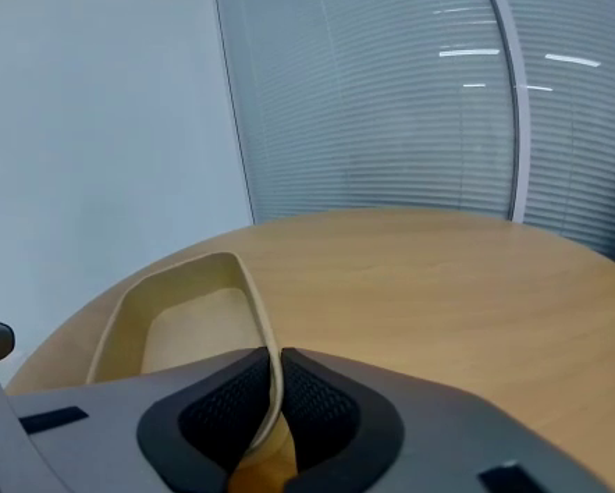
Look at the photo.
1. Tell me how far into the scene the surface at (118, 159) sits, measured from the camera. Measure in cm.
62.2
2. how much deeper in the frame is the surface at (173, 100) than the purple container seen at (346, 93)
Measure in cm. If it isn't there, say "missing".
missing
